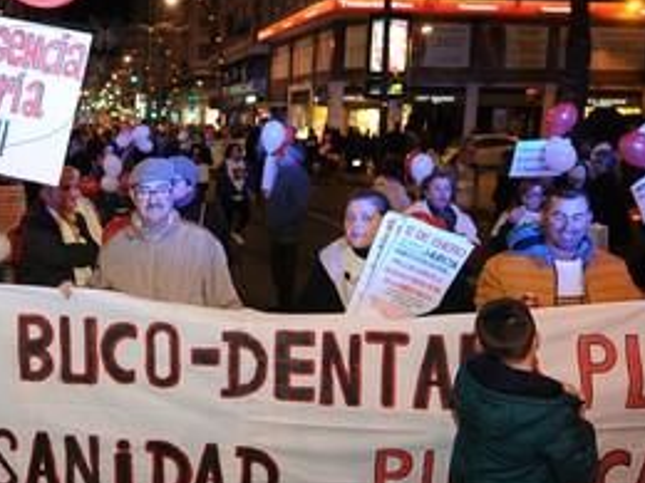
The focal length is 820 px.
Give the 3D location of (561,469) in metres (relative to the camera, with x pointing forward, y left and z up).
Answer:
(3.08, -0.78, -0.78)

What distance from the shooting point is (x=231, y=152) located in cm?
1318

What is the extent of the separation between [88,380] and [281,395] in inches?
37.4

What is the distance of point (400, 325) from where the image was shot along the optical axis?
13.5ft

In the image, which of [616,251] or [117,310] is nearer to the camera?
[117,310]

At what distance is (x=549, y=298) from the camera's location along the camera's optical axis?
4780mm

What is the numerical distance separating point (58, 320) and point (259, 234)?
1190 centimetres

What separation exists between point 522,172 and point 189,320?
17.9ft

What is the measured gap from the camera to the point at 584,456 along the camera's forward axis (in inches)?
122

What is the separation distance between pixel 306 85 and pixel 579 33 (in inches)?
921

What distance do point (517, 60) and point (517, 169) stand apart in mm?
30200

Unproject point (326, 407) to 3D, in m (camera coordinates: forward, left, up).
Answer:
(4.09, 0.01, -0.81)

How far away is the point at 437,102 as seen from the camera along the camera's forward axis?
123ft

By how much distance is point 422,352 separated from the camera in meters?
4.15

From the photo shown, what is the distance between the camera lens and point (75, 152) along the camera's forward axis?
13960 mm

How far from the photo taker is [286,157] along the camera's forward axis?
31.0 feet

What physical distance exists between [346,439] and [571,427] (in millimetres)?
1312

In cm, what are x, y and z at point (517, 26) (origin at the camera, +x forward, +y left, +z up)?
(3737, -786, 922)

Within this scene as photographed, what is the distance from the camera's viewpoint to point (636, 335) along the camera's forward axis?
14.3ft

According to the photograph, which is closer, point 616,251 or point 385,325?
point 385,325
